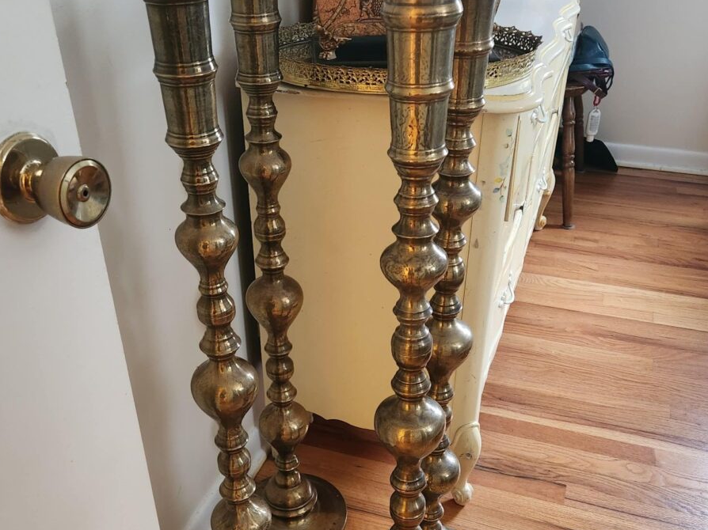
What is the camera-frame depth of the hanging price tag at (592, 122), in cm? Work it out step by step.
Opposite edges: (597, 96), (589, 142)
Real span across the view ≈ 16.8 cm
Span in the image = √((597 − 589)² + (142 − 96)²) = 47 px
Focal length ≈ 720 px
Distance from the camera = focal length × real span / span in the image = 720 × 16.8 / 47 = 257.4 cm
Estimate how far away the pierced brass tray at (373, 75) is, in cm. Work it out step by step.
Opposite edges: (278, 58), (533, 60)
Real span across the view ≈ 38.7 cm
Span in the image = √((533 − 278)² + (60 − 58)²) = 255 px
Distance from the camera = focal length × real span / span in the image = 720 × 38.7 / 255 = 109.3 cm
